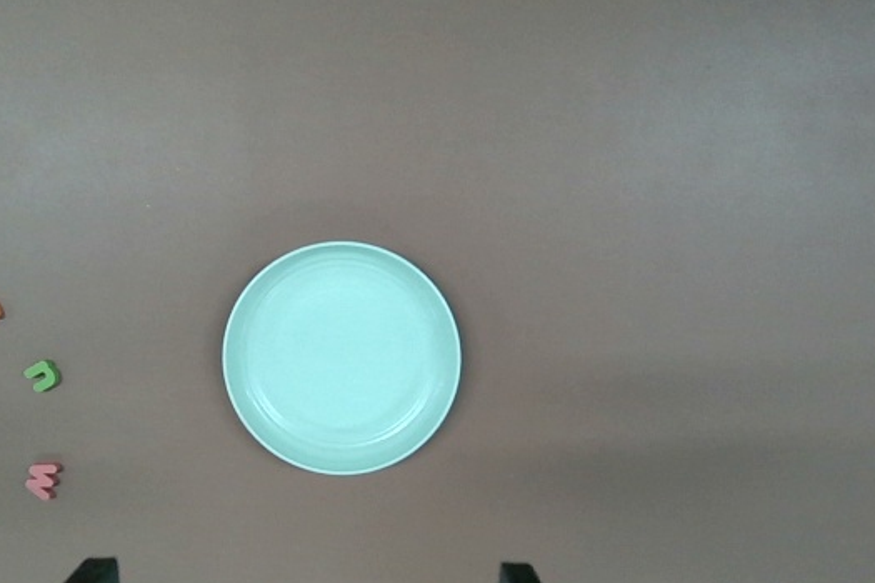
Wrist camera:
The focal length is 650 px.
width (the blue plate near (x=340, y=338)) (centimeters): 19.8
